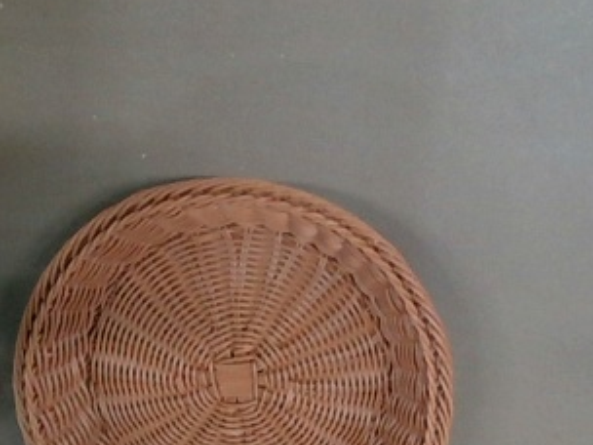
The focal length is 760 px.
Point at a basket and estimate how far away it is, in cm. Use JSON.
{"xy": [233, 360], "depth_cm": 53.7}
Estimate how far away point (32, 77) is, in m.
0.515
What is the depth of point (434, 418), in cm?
49.0
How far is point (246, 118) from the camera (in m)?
0.512
